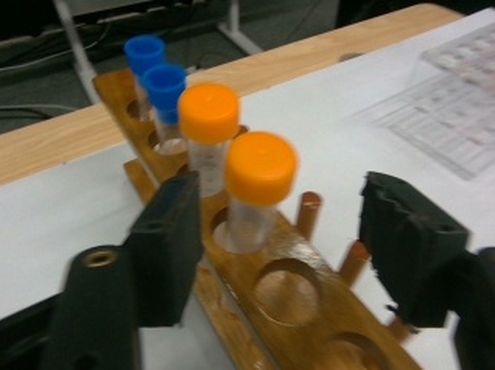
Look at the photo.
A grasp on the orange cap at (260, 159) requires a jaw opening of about two centimetres.
